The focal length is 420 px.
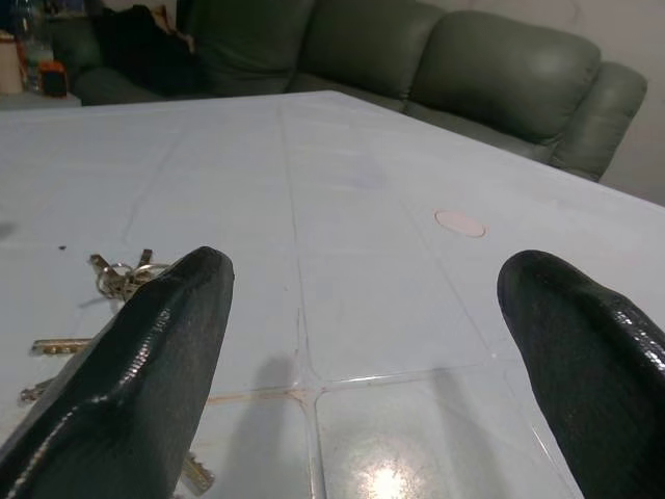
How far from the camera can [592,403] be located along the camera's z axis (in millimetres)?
70

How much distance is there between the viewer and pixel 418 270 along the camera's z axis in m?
0.305

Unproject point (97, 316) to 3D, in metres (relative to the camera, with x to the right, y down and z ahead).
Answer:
(-0.111, 0.034, 0.197)

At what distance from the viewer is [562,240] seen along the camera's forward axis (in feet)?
1.387

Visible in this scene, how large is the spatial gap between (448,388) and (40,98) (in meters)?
1.390

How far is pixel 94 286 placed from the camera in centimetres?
21.3

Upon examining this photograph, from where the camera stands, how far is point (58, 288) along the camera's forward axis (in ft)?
0.679

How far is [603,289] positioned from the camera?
2.99 inches

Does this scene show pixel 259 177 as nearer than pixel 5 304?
No

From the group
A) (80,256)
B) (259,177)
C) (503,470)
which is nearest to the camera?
(503,470)

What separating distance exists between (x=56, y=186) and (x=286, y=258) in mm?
168

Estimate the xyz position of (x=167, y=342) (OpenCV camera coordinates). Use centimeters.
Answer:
(-2.5, 1.5, 6.4)

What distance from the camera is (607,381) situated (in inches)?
2.61

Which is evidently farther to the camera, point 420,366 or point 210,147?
point 210,147

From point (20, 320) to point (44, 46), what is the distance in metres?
1.399

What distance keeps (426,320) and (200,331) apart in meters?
0.197

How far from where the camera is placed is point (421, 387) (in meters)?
0.207
